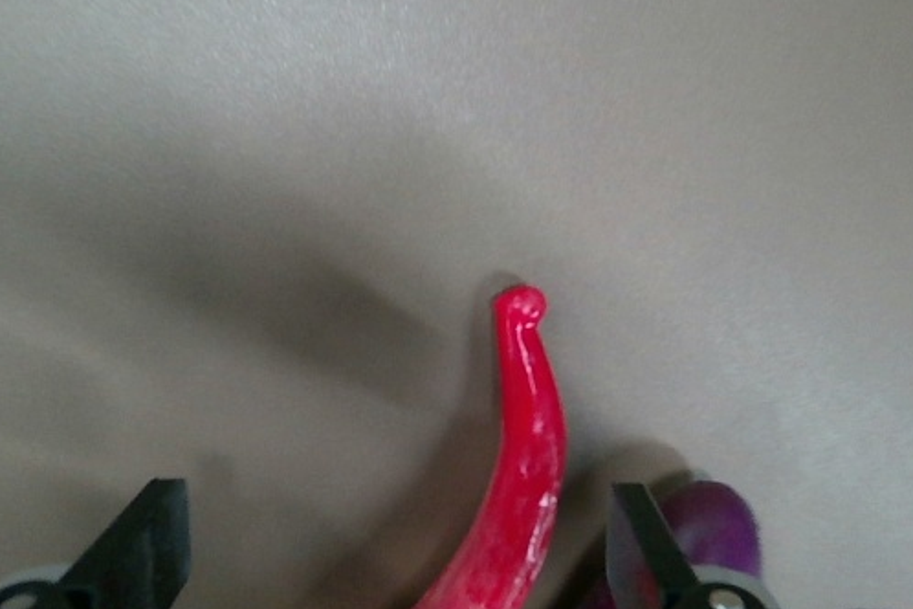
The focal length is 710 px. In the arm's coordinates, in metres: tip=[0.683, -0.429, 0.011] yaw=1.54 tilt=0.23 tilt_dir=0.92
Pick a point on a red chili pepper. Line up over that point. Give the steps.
Red chili pepper: pixel (470, 606)
Where the gripper would land: (393, 461)
Offset right in the image ~ 0.014 m
Offset up in the image ~ -0.025 m
Image right, in the arm's axes = (cos(yaw), sin(yaw)) = (cos(1.54), sin(1.54)) = (0.031, 1.000)
Image up, in the arm's axes = (-sin(yaw), cos(yaw)) = (-1.000, 0.031)
Move = offset right * image right + offset up * image up = 0.014 * (0.031, 1.000) + (-0.025) * (-1.000, 0.031) = (0.025, 0.013) m
Target = tip + move = (0.683, -0.429) + (0.025, 0.013) = (0.708, -0.416) m
Distance to move = sqrt(0.025**2 + 0.013**2) = 0.028 m
Lined up before the move (within 0.02 m)? 0.028 >= 0.02, so no
